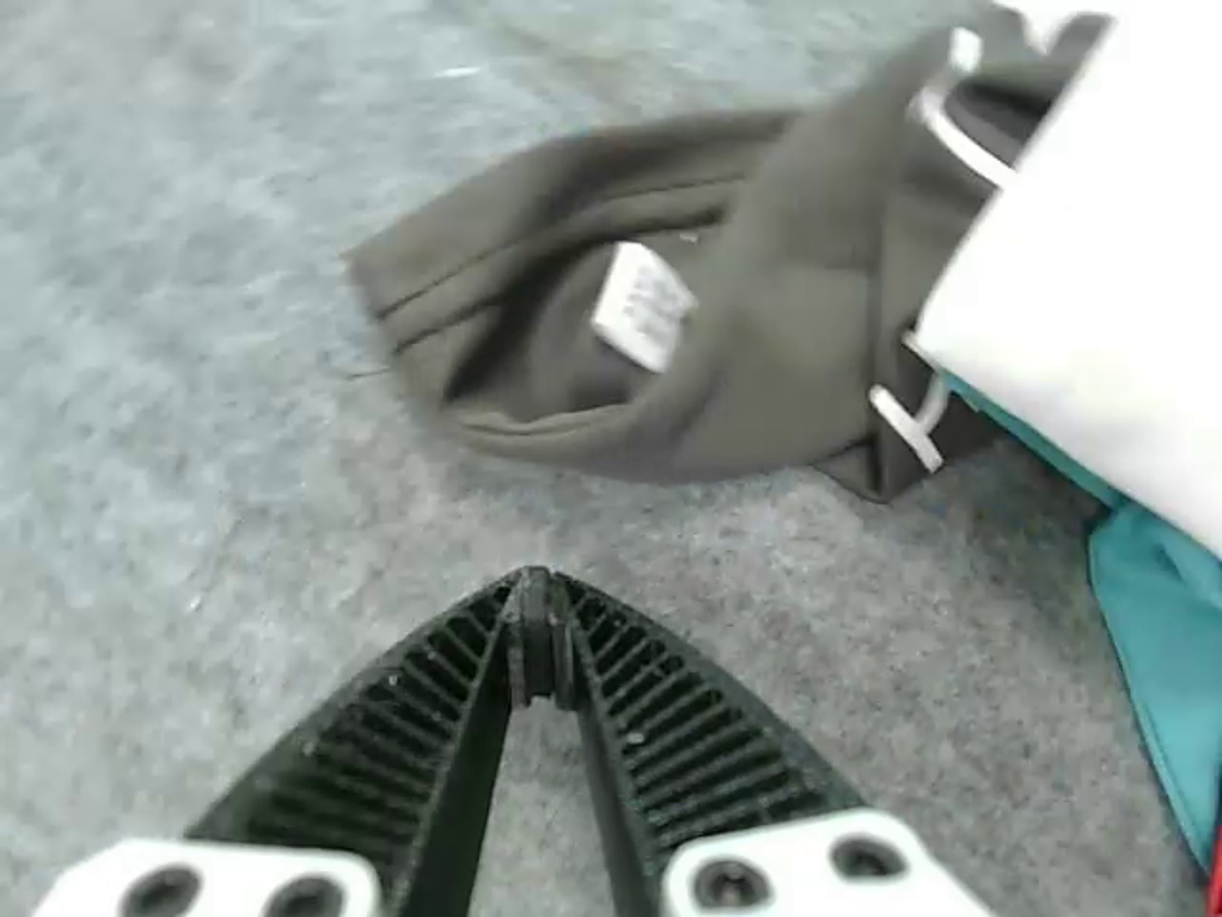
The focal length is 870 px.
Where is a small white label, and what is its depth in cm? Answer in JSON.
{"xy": [642, 306], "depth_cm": 12.5}
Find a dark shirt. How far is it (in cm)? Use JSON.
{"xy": [726, 342], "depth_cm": 13.1}
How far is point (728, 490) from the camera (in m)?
0.151
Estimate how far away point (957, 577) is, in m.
0.154
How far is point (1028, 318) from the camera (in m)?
0.112
